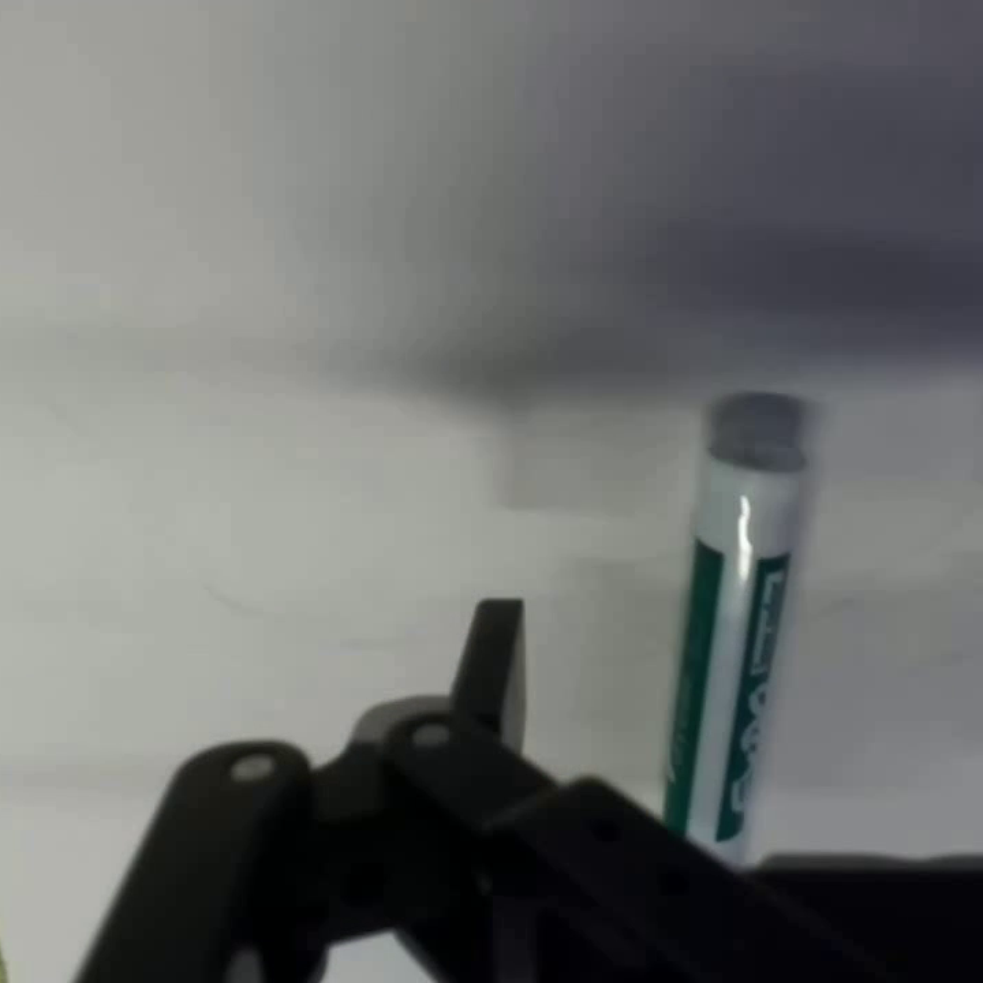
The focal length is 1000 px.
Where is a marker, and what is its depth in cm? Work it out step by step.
Location: (757, 462)
Endpoints: (686, 620), (778, 631)
Size in pixels = sqrt((778 - 686)**2 + (631 - 620)**2) = 93 px
Real size ~ 1.7 cm
Distance from the camera = focal length * real size / size in pixels = 1000 * 1.7 / 93 = 18.3 cm
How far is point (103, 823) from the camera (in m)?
0.215
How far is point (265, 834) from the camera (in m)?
0.097
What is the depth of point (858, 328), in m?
0.185
